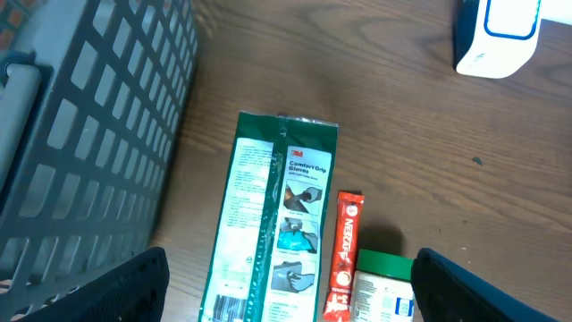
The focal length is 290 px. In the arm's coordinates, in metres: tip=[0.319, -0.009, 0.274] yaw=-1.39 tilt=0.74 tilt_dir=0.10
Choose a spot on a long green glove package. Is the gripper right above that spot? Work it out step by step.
Long green glove package: at (263, 278)
Spot straight below the gripper: (269, 249)
Gap right in the image ≈ -0.006 m
Gap up in the image ≈ -0.033 m
Image right, in the arm's axes = (cos(yaw), sin(yaw)) = (cos(-1.39), sin(-1.39)) = (0.180, -0.984)
Image up, in the arm's axes = (-sin(yaw), cos(yaw)) = (0.984, 0.180)
Move = gap right · image right + gap up · image up = -0.006 · (0.180, -0.984) + (-0.033) · (0.984, 0.180) = (-0.034, 0.000) m
Target = tip + move = (0.319, -0.009) + (-0.034, 0.000) = (0.285, -0.009) m
Distance to move = √((-0.034)² + 0.000²) = 0.034 m
Lined up (within 0.02 m)? 0.034 ≥ 0.02, so no
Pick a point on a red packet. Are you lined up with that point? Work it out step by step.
Red packet: at (350, 201)
Spot straight below the gripper: (269, 249)
Gap right in the image ≈ 0.105 m
Gap up in the image ≈ 0.061 m
Image right, in the arm's axes = (cos(yaw), sin(yaw)) = (cos(-1.39), sin(-1.39)) = (0.180, -0.984)
Image up, in the arm's axes = (-sin(yaw), cos(yaw)) = (0.984, 0.180)
Move = gap right · image right + gap up · image up = 0.105 · (0.180, -0.984) + 0.061 · (0.984, 0.180) = (0.079, -0.092) m
Target = tip + move = (0.319, -0.009) + (0.079, -0.092) = (0.398, -0.101) m
Distance to move = √(0.079² + (-0.092)²) = 0.121 m
Lined up (within 0.02 m)? 0.121 ≥ 0.02, so no
